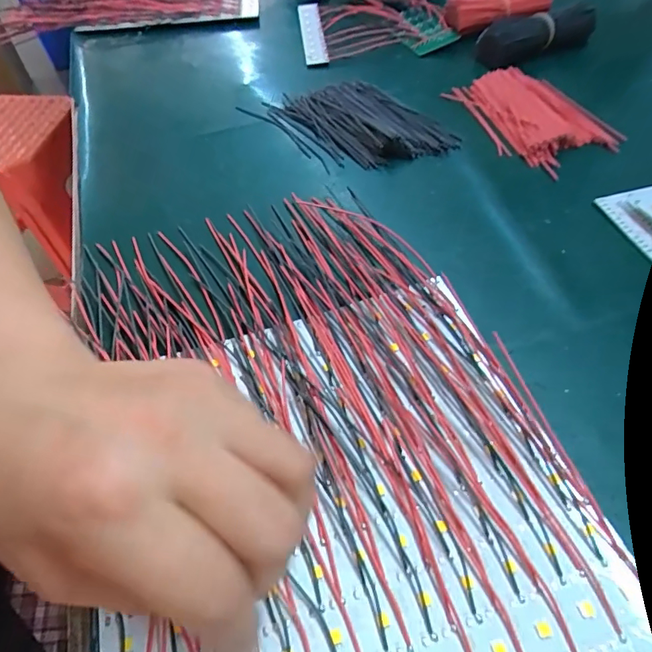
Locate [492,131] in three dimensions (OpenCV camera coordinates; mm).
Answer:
(139, -163, 391)

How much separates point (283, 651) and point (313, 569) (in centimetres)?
3.1

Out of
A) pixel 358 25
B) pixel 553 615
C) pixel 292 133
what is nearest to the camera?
pixel 553 615

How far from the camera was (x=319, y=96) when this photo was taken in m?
0.426

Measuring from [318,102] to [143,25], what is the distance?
0.294m

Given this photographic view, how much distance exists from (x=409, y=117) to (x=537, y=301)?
0.215m

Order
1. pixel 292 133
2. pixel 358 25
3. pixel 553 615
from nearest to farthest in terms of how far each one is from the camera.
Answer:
pixel 553 615
pixel 292 133
pixel 358 25

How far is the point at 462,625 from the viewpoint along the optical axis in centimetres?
18.5

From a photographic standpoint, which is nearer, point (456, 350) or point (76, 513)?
point (76, 513)

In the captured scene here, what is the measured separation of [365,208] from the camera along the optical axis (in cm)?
34.1

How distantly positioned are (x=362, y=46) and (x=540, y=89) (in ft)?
0.653

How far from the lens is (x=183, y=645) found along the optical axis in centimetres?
18.1

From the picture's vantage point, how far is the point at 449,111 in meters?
0.409

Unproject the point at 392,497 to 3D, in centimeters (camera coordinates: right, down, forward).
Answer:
(3.0, 7.9, 21.4)

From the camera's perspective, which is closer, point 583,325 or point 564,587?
point 564,587

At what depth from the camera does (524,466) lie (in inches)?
8.65

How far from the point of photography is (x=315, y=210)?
0.337 m

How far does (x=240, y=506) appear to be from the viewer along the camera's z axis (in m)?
0.136

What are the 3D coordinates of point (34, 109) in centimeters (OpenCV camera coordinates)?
(-68.7, -51.0, 110.1)

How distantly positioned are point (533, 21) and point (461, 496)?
45.8 centimetres

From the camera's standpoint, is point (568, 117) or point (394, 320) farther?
point (568, 117)

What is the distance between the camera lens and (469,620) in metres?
0.185

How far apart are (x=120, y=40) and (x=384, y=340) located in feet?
1.666
